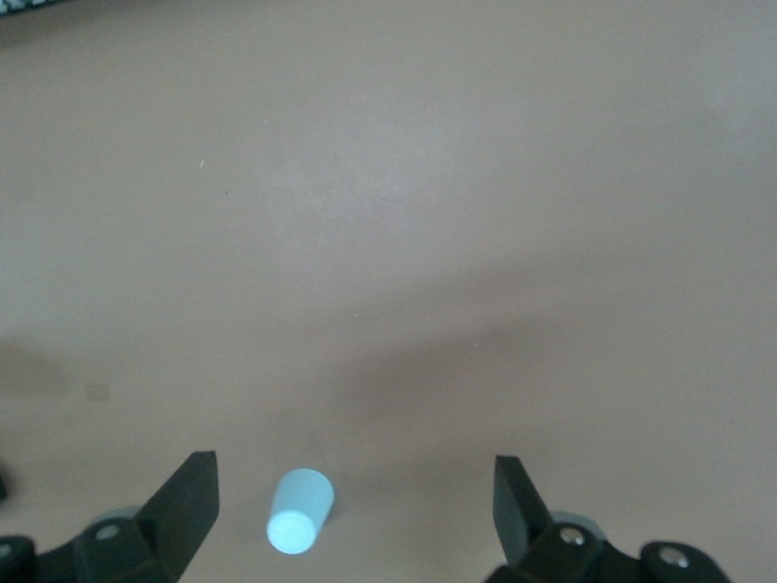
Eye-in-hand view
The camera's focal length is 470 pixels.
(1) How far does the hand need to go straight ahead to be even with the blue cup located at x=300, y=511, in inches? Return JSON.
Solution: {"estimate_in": 13.8}
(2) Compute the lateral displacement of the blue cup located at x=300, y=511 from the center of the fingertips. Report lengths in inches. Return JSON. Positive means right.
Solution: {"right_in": -3.6}
